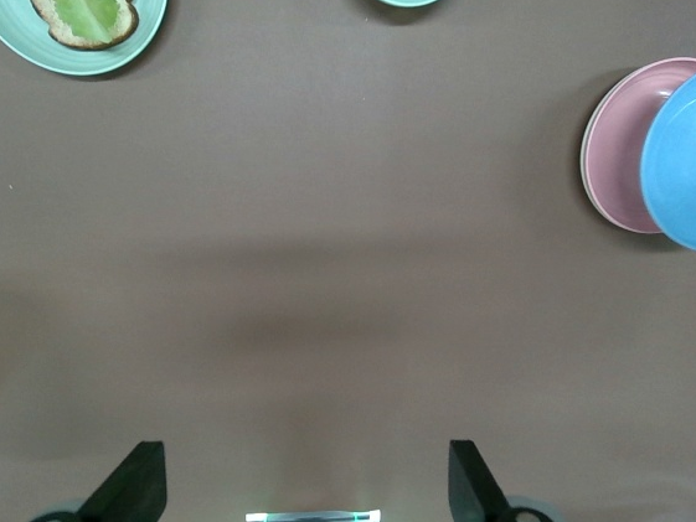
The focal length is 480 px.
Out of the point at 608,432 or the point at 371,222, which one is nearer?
the point at 371,222

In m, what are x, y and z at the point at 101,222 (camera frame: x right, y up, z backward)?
(-0.293, 0.046, -0.562)

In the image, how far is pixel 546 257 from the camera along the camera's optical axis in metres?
0.613

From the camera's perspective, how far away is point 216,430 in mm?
644

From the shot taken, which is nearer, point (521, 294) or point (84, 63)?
point (84, 63)

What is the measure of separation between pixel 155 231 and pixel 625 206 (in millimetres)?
569

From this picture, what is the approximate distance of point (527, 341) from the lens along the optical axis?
2.107 feet

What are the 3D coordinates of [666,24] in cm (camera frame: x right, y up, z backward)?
(35.9, 26.7, -55.0)

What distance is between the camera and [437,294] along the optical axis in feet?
2.019

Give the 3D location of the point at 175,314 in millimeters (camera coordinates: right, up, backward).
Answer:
(-217, -67, -597)

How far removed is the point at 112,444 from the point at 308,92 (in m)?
0.528

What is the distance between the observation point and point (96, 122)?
1.749 ft

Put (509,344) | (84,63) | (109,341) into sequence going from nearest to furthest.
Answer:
(84,63) → (109,341) → (509,344)

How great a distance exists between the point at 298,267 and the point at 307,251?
0.023m

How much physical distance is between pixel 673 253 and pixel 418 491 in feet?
1.554

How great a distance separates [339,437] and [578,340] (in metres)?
0.350

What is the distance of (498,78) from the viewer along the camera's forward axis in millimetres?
552

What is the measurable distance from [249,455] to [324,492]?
0.402 feet

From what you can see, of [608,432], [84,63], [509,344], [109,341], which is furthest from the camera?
[608,432]

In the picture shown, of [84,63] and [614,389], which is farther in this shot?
[614,389]

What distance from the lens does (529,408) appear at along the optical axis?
26.34 inches

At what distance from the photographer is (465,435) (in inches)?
26.52

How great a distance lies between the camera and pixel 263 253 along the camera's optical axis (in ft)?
1.918
